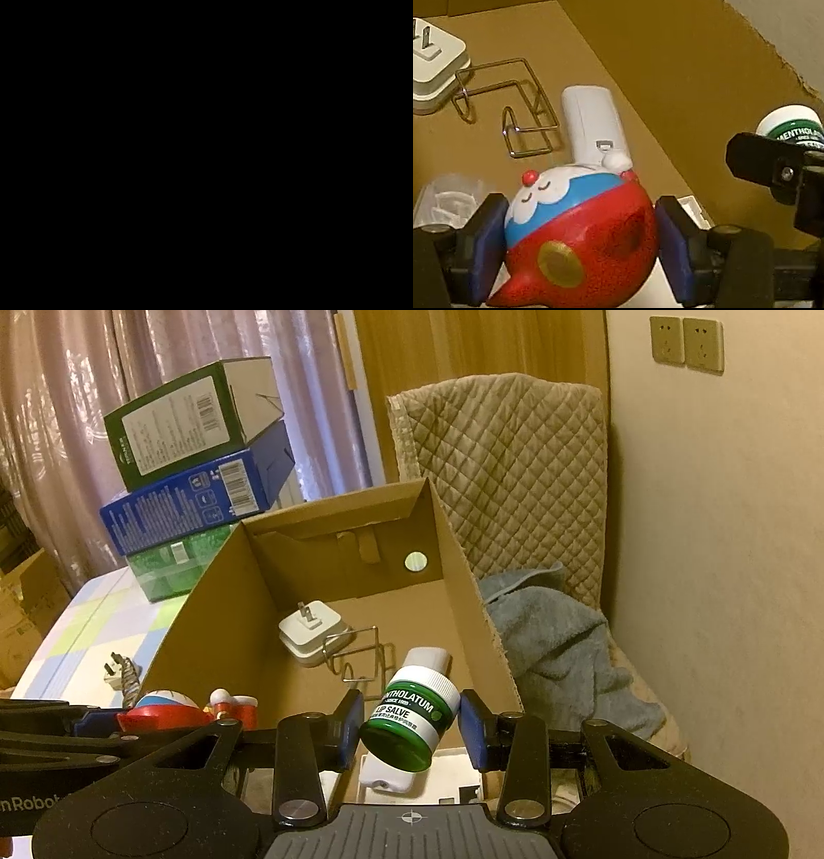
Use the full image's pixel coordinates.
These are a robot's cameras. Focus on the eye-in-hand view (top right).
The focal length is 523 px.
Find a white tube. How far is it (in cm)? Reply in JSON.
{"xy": [592, 121], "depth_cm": 35.6}
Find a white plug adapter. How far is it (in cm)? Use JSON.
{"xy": [419, 66], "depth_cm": 34.5}
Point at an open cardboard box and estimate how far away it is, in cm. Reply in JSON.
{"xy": [666, 0], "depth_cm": 34.4}
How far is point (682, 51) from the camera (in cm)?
34.0
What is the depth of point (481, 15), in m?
0.444
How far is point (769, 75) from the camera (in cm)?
27.5
